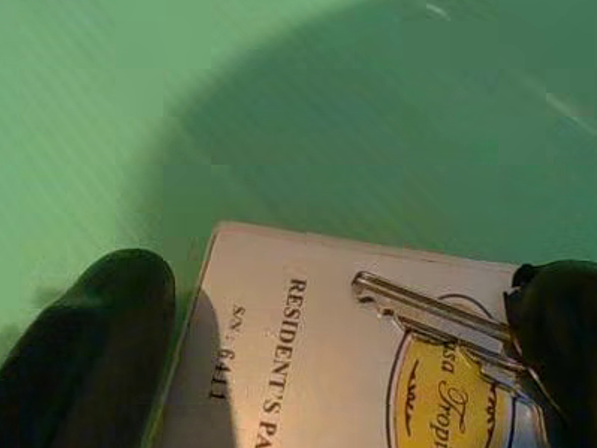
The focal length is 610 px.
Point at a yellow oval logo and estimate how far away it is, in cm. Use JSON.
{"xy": [448, 417], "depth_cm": 9.3}
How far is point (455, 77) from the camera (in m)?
0.128
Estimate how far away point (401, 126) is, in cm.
12.4
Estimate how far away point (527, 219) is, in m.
0.114
